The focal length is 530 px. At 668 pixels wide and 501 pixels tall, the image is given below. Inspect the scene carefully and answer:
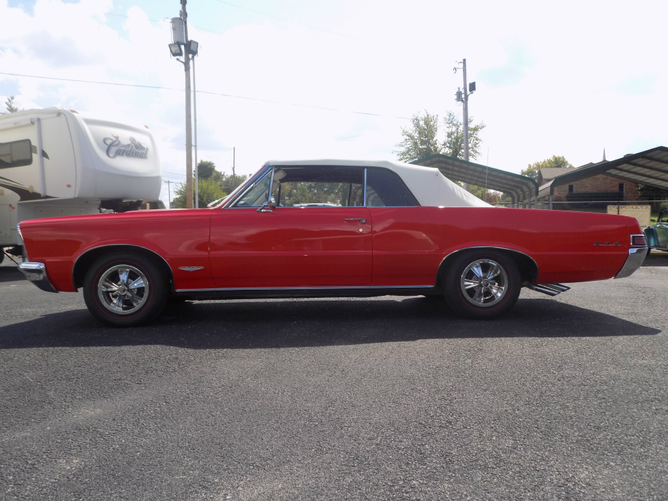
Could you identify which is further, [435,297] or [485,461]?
[435,297]

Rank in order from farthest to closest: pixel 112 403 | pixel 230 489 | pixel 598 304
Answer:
pixel 598 304
pixel 112 403
pixel 230 489

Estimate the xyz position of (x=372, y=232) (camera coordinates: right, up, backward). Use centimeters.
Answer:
(37, 17, -500)

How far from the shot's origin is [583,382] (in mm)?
3244

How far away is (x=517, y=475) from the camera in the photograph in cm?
214

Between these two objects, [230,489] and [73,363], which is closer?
[230,489]

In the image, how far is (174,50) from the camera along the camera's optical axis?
19203 mm

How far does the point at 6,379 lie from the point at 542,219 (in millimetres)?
4605

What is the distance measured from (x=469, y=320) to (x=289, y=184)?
7.29 feet

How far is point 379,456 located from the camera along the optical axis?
7.59 ft

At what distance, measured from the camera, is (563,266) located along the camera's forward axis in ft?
16.8

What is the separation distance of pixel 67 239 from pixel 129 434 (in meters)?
3.00

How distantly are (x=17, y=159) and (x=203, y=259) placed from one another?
809cm

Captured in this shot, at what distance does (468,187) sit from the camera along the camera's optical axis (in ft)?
92.6

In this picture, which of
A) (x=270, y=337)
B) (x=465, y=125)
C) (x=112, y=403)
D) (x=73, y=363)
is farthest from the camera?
(x=465, y=125)

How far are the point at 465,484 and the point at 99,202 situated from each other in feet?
35.9

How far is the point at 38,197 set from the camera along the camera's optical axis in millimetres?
10695

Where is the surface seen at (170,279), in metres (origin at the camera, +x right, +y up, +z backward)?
(-1.58, -0.28, -5.10)

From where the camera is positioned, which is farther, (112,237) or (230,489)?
(112,237)

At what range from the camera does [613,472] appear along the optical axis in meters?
2.16

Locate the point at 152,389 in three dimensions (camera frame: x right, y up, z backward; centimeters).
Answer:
(-112, -85, -324)

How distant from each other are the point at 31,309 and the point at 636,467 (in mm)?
6178

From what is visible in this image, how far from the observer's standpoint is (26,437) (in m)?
2.56
